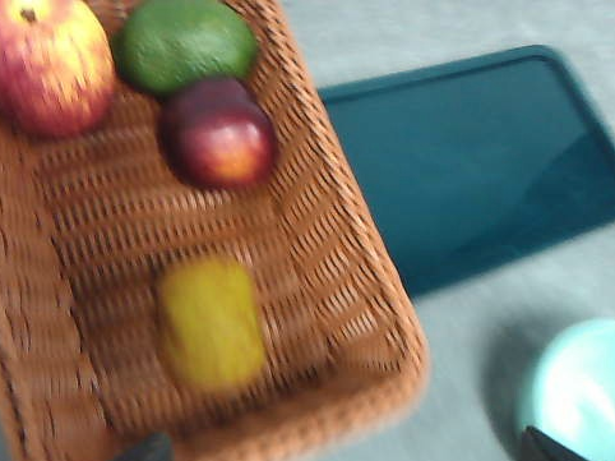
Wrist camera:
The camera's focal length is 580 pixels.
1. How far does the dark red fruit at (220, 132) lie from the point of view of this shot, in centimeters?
I'd estimate 31.0 centimeters.
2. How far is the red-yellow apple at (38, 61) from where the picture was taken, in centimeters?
28.5 centimeters.
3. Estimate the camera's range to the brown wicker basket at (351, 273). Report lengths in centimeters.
Depth: 32.5 centimeters.
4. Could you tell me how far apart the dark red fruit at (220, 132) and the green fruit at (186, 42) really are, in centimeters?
Roughly 6.1 centimeters.
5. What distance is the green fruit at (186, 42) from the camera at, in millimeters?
Somewhere near 327 millimeters.
